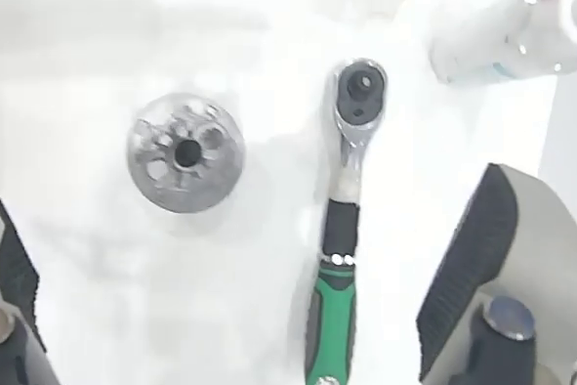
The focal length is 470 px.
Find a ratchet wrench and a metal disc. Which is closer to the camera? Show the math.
Ratchet wrench: at (329, 320), depth ≈ 27.8 cm
Metal disc: at (159, 169), depth ≈ 23.3 cm
Comparison: 23.3 < 27.8
Answer: metal disc
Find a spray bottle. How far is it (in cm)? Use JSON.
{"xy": [509, 38], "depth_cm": 18.3}
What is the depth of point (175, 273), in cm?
29.7
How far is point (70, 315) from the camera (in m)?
0.30
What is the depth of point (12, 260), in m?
0.10
